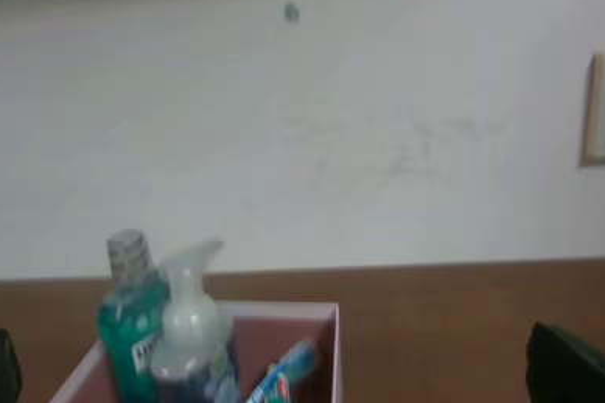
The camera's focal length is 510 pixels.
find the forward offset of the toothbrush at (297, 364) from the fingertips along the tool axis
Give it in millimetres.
252 mm
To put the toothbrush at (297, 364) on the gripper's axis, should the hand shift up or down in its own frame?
Down
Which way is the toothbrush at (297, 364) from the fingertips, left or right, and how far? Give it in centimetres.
Right 3.1 cm
